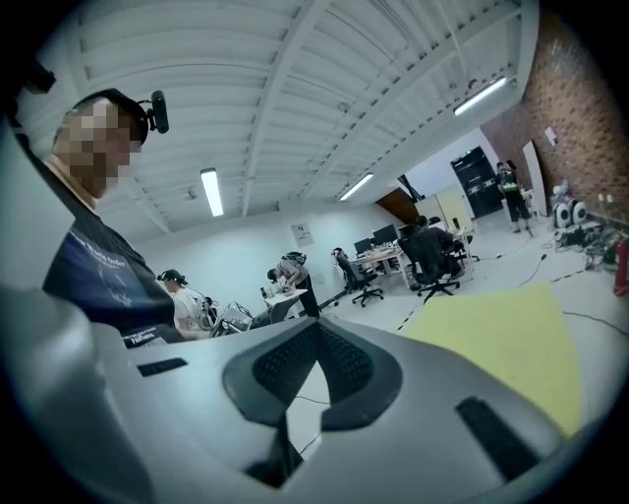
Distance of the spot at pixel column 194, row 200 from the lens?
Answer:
Approximately 217.9 centimetres.
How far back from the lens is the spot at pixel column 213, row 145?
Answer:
Approximately 142.6 centimetres.
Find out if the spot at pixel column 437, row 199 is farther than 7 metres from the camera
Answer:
No.
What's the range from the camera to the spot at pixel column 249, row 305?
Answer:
Approximately 281.4 centimetres.
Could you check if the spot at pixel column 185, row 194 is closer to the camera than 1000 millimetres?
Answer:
No.
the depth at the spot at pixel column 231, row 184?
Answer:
Approximately 231.2 centimetres.
